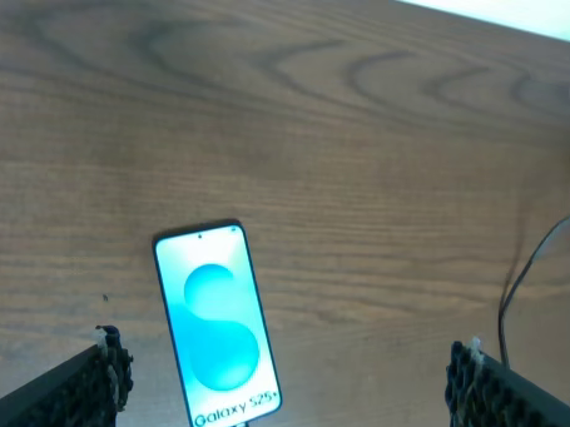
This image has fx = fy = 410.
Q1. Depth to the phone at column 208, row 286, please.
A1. Maybe 32.5 cm.

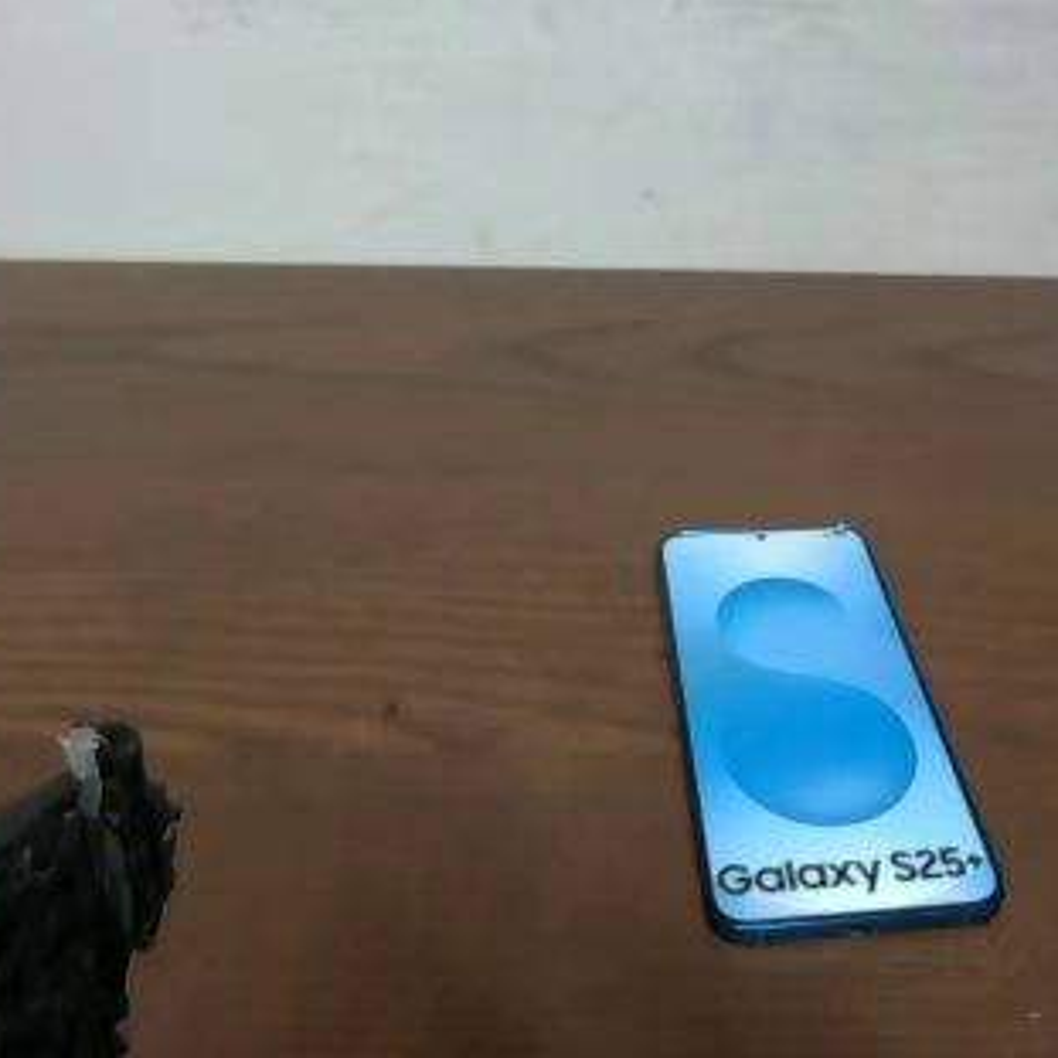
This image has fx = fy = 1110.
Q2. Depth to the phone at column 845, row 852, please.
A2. Maybe 28.1 cm.

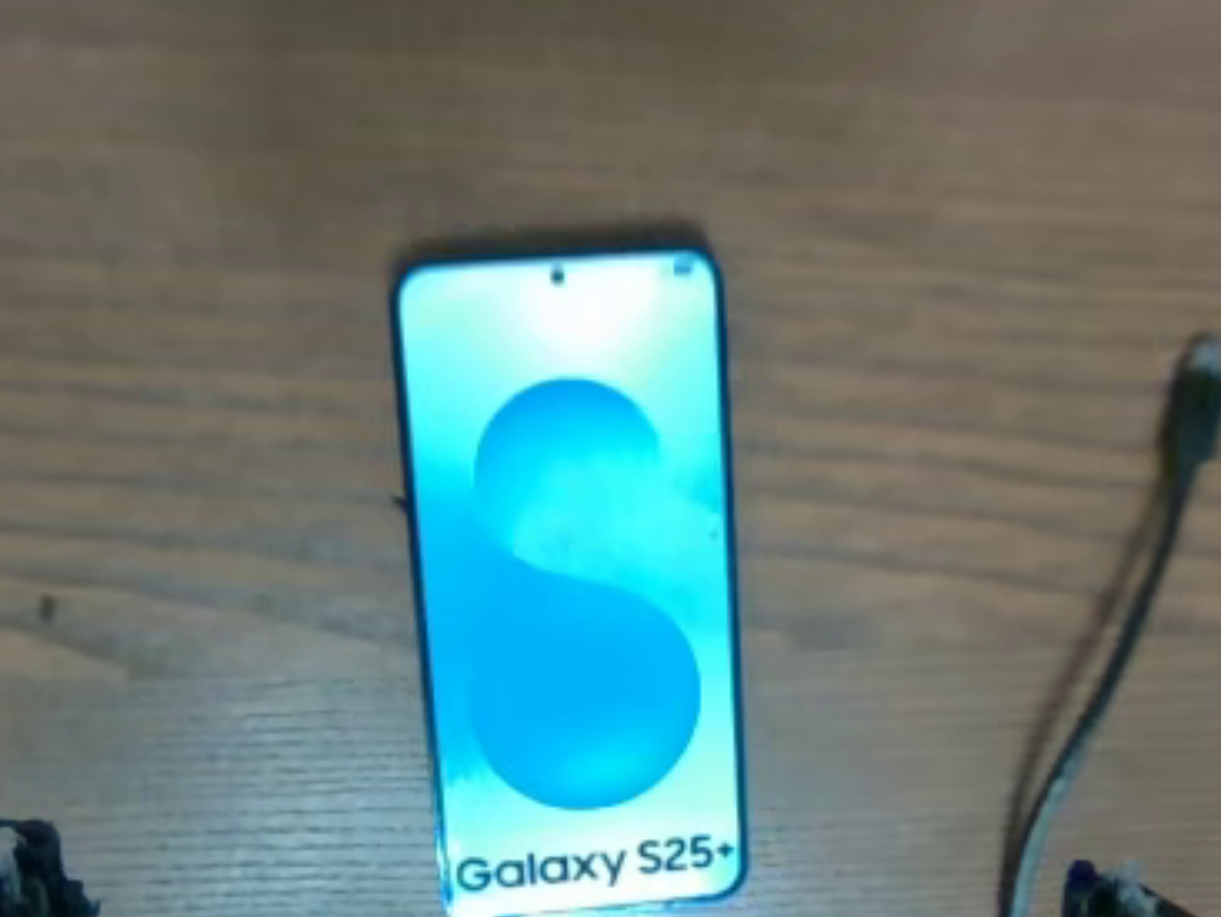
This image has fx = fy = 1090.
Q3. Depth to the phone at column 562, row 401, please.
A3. Maybe 24.5 cm.

